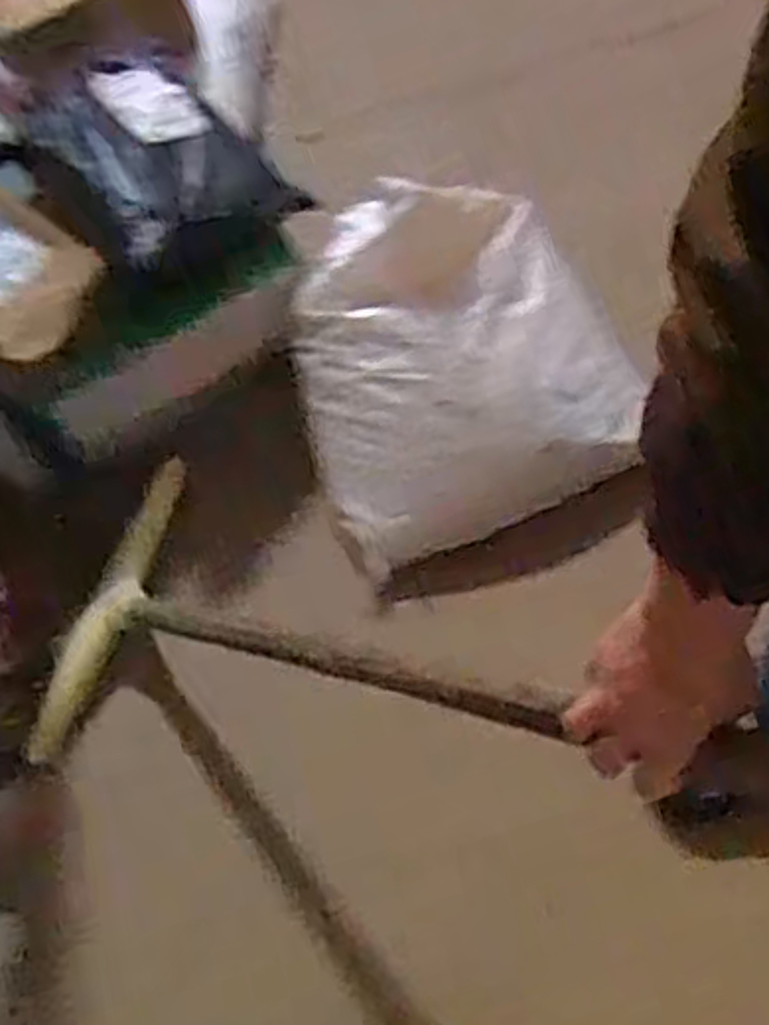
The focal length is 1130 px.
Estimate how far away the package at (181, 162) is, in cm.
120.0
